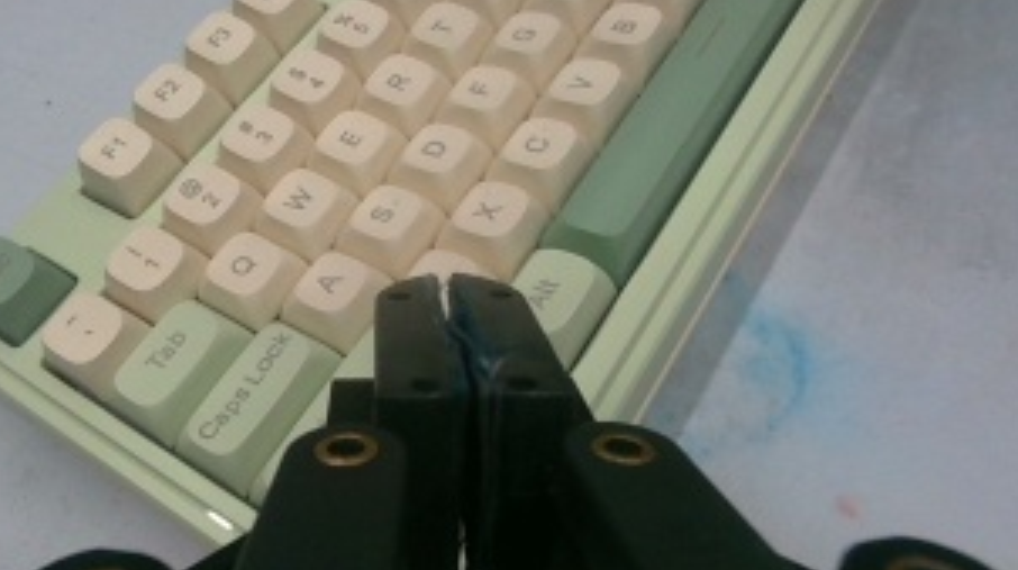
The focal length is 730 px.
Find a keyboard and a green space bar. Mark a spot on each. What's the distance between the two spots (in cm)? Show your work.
Keyboard: at (520, 133), depth ~ 15.0 cm
Green space bar: at (605, 227), depth ~ 13.7 cm
Gap across the image ~ 2.6 cm
Depth gap = 15.0 - 13.7 = 1.3 cm
Total distance = sqrt(gap across the image**2 + depth gap**2) = sqrt(2.6**2 + 1.3**2) = 2.9 cm
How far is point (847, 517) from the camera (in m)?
0.13
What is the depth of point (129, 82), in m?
0.24
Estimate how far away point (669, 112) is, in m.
0.15
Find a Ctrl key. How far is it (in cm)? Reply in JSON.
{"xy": [15, 285], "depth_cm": 15.1}
